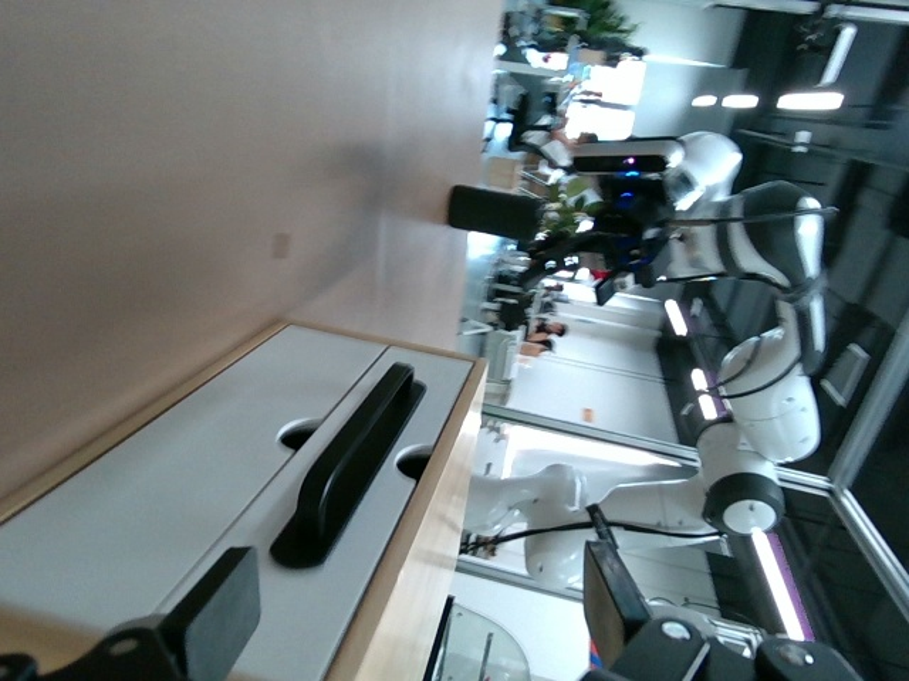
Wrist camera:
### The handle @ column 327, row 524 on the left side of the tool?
yes

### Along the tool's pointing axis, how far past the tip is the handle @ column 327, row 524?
about 0.12 m

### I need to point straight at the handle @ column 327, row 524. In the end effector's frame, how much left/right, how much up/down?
left by 0.06 m / down by 0.04 m

